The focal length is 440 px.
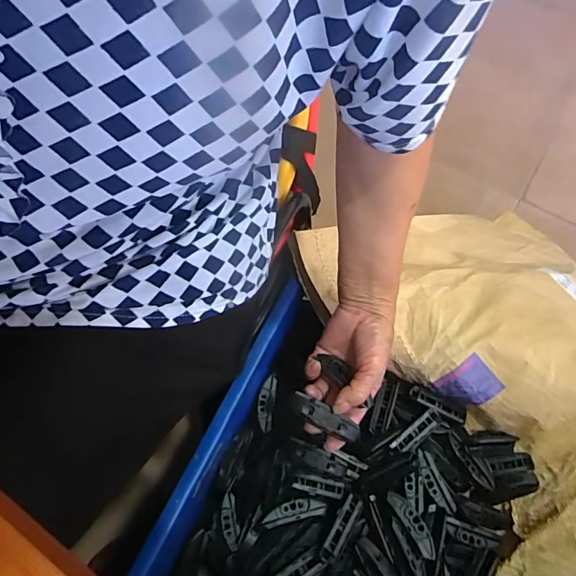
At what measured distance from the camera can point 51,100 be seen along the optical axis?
193 millimetres

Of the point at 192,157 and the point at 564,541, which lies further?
the point at 564,541

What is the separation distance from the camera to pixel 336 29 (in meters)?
0.204

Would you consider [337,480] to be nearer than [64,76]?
No

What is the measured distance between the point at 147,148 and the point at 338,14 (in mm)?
110

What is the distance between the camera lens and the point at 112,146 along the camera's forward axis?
0.215 m

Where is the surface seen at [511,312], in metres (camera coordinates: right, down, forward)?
(0.274, 0.029, 0.538)

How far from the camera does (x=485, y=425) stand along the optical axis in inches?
20.82

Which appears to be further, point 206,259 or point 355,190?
point 355,190

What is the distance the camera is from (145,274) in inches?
12.07

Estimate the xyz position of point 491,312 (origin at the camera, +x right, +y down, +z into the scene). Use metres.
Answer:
(0.248, 0.030, 0.534)

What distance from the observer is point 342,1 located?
19.2 centimetres

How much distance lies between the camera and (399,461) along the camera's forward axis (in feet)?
1.611

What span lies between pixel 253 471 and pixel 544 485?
1.064 feet

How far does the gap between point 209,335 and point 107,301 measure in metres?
0.114

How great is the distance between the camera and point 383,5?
0.619 ft

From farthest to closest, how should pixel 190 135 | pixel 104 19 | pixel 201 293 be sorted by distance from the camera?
1. pixel 201 293
2. pixel 190 135
3. pixel 104 19

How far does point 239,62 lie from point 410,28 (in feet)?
0.267

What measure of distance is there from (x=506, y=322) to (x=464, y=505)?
0.696 ft

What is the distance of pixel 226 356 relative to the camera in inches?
15.52

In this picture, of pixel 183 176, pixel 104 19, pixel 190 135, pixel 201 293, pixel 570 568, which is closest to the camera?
pixel 104 19

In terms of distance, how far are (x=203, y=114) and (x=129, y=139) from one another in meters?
0.038

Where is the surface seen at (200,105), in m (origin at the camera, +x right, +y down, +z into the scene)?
(-0.041, -0.085, 0.206)
